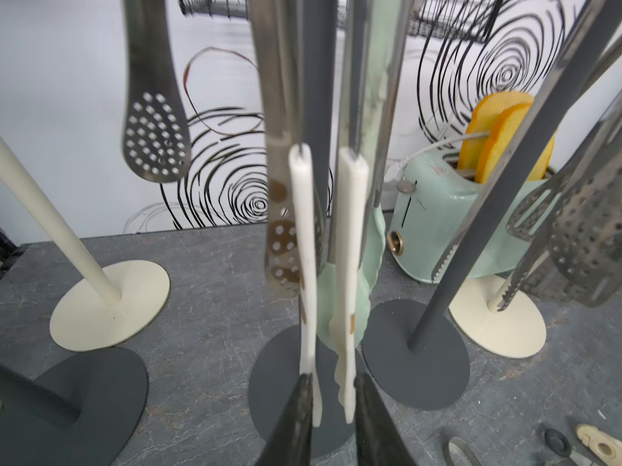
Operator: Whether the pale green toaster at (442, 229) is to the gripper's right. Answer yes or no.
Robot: yes
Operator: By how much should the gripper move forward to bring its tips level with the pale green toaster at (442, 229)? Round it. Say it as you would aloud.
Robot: ten inches
